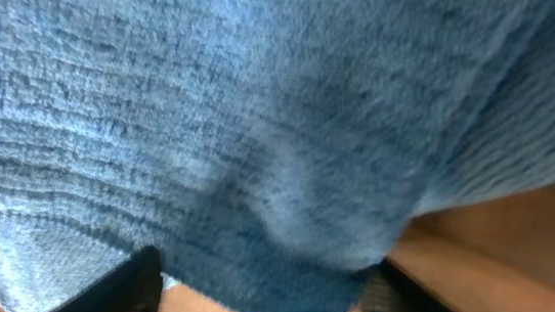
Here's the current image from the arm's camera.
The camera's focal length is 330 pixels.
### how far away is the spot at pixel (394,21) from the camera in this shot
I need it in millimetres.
68 millimetres

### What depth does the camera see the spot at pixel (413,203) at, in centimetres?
8.4 centimetres

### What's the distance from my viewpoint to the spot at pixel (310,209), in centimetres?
8.5 centimetres

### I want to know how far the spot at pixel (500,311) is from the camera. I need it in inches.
4.0 inches

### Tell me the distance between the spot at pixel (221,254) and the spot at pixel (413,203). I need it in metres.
0.053 metres

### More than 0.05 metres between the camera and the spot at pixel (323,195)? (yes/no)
yes

